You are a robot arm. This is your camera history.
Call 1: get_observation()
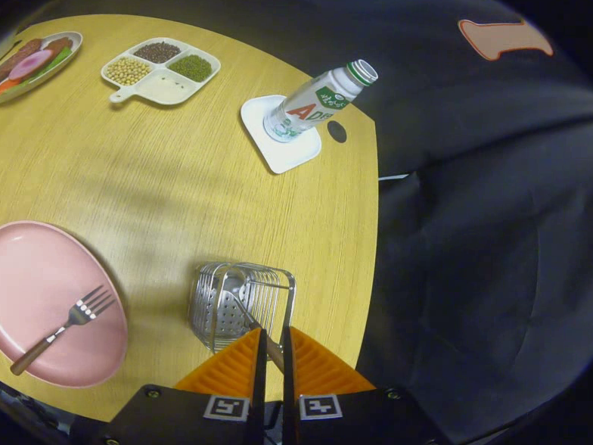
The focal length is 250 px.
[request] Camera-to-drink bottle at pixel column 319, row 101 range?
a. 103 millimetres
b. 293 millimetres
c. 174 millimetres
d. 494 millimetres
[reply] b.
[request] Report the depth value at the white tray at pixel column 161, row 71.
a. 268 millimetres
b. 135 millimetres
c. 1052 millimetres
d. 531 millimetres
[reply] a.
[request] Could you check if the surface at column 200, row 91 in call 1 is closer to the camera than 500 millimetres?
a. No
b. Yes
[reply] b.
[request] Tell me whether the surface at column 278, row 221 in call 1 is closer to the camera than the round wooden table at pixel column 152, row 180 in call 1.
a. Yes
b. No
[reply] b.
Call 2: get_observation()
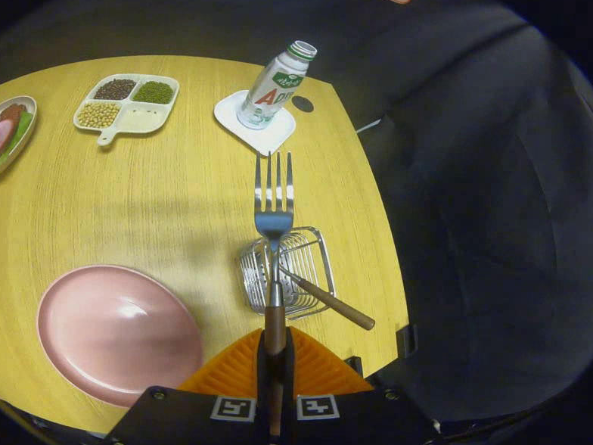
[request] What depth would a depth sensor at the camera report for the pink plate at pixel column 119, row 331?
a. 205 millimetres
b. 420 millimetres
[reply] a.
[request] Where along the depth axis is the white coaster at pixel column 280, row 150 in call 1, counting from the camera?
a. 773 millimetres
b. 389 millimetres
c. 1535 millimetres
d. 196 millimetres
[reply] b.
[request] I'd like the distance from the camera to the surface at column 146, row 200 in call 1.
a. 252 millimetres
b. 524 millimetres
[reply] a.
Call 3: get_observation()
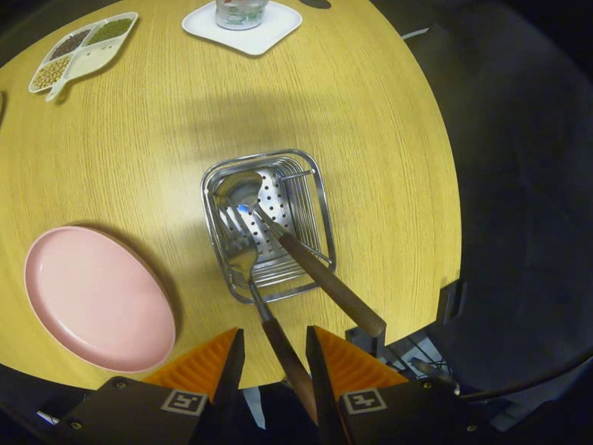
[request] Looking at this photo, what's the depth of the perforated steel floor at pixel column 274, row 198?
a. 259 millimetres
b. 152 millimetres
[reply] a.
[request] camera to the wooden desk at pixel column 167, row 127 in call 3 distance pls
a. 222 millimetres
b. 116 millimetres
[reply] a.
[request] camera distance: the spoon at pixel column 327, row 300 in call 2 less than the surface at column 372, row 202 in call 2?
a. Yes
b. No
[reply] a.
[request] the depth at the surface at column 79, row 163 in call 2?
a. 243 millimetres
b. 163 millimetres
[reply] a.
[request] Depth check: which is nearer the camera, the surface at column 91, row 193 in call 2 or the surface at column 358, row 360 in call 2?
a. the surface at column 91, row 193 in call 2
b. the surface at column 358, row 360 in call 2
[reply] a.
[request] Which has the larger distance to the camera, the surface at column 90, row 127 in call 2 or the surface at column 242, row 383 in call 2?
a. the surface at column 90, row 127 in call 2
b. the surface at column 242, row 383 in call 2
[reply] a.
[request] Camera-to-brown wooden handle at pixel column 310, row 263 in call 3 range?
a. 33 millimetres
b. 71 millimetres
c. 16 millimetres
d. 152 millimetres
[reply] d.
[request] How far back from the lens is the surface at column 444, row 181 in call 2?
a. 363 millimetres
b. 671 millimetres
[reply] b.
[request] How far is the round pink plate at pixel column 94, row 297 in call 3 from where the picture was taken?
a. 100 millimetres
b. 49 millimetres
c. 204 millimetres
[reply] c.
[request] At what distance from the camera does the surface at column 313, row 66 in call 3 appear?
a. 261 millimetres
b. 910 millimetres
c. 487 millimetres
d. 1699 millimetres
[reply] a.
